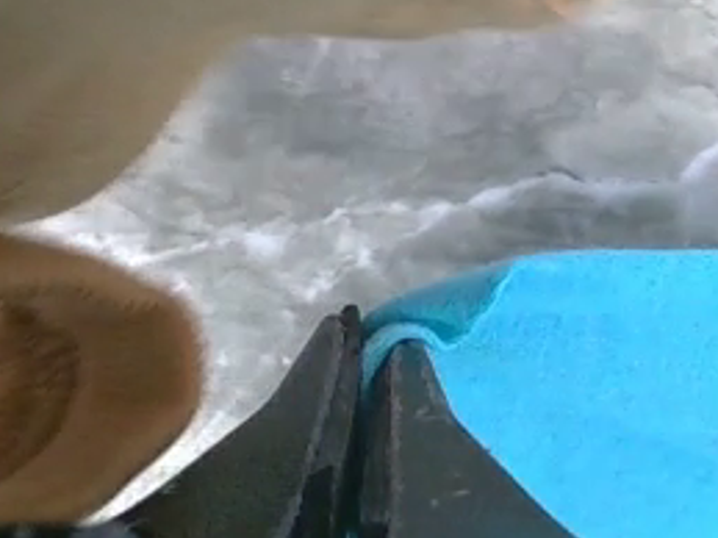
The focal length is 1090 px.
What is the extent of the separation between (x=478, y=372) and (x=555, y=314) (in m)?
0.02

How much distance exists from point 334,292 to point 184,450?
45 mm

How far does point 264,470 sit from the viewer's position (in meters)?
0.09

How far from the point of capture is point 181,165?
0.23 meters

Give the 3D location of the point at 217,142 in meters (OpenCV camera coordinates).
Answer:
(-0.029, -0.026, 0.225)

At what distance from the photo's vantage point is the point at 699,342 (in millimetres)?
180

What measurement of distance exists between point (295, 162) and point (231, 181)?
1.4 centimetres

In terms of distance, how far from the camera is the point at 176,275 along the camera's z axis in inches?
8.91

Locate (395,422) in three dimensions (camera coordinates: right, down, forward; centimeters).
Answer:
(0.4, 1.5, 10.5)

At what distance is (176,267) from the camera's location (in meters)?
0.23

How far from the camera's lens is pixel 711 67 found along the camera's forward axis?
0.21 m

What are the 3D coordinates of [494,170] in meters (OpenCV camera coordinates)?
(0.028, -0.020, 0.217)

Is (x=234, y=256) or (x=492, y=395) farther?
(x=234, y=256)

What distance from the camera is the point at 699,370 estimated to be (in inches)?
7.08

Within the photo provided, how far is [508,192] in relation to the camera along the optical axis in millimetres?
217

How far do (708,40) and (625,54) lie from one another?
17mm

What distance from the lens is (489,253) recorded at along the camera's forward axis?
0.714 feet

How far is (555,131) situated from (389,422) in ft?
0.40
